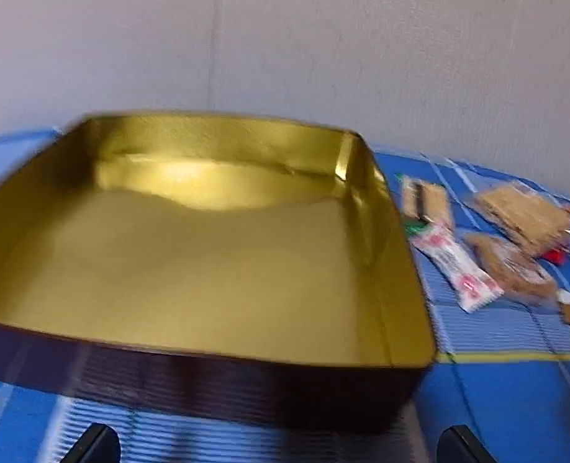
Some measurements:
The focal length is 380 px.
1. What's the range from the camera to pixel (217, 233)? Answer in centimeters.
about 27.4 cm
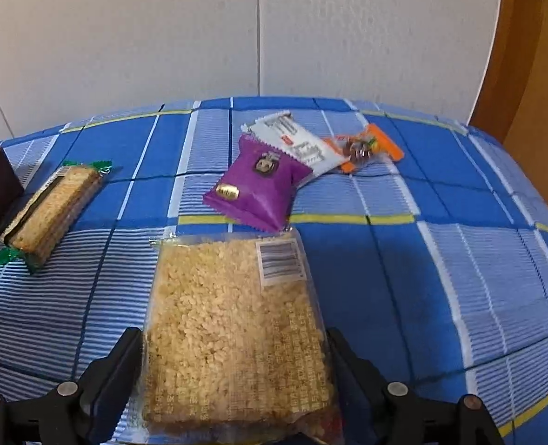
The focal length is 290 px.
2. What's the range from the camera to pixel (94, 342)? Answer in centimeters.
about 11.7 cm
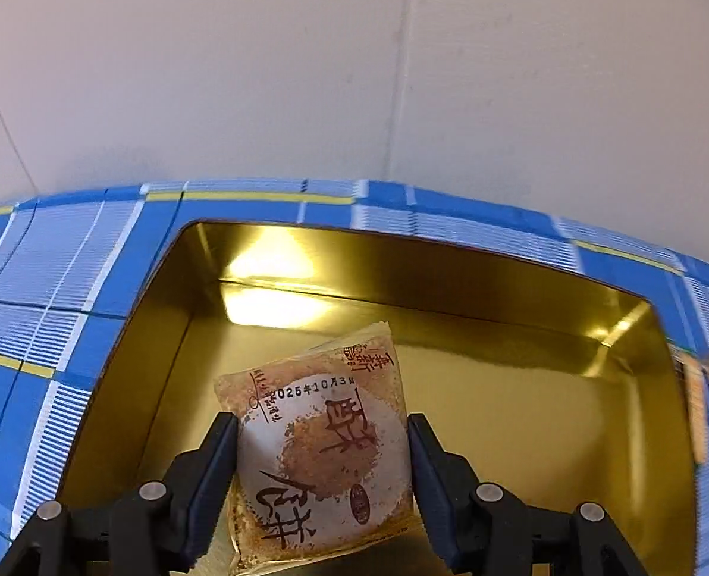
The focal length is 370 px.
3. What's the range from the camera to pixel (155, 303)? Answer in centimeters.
about 15.1 cm
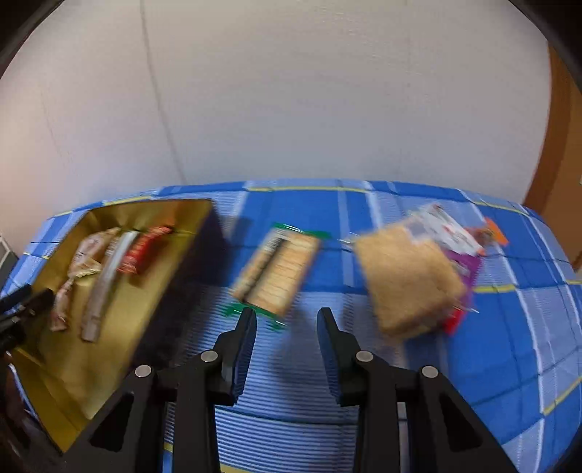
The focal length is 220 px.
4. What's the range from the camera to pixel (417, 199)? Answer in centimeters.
about 26.0 cm
